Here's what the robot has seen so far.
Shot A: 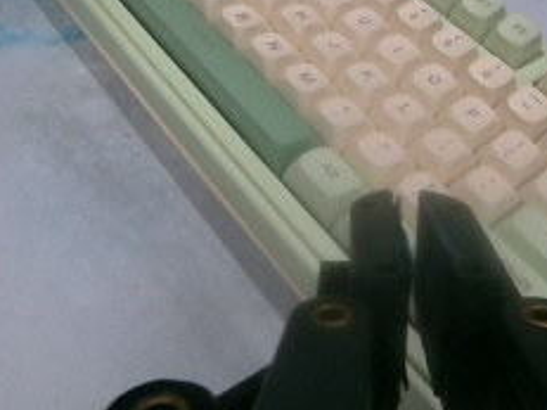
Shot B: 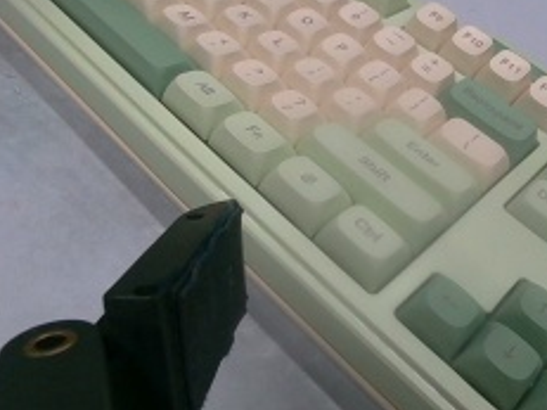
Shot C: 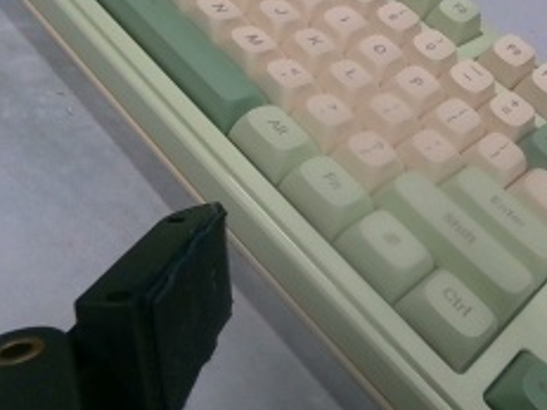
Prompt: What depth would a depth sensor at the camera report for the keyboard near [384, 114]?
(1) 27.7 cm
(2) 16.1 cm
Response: 2

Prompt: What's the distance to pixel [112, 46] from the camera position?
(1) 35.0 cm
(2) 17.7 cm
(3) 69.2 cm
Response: 2

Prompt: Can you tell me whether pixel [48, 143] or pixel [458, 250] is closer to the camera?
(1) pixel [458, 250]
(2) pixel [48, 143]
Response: 1

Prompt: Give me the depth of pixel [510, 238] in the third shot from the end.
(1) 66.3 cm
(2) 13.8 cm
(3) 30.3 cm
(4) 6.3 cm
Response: 2

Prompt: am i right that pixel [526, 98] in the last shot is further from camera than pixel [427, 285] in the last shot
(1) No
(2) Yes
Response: 2

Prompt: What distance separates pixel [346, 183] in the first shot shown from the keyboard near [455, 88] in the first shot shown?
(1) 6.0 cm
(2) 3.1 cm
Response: 1

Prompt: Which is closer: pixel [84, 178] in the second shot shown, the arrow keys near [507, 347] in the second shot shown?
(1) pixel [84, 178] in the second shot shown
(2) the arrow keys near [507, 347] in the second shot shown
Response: 2

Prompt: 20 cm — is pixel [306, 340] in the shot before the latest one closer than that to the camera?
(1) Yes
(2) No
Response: 1

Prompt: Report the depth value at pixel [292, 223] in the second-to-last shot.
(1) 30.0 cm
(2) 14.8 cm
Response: 2

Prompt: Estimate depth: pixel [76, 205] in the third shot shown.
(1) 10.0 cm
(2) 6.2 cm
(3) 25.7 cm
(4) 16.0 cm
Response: 4

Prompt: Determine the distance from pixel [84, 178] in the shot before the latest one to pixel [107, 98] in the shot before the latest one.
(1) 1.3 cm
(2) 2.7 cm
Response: 2

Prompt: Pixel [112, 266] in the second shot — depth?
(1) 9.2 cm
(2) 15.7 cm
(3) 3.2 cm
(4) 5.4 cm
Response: 2

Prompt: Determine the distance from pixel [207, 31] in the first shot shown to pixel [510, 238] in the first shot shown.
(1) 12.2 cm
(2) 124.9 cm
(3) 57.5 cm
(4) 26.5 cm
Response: 1

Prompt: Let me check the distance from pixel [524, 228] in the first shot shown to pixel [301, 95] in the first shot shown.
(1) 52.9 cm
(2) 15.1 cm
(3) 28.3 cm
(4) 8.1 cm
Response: 4

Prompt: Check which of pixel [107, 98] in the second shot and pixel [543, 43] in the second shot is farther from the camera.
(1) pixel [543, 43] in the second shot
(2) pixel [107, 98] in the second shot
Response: 1

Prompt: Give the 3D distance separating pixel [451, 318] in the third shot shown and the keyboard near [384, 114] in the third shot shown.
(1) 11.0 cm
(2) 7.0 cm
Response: 2

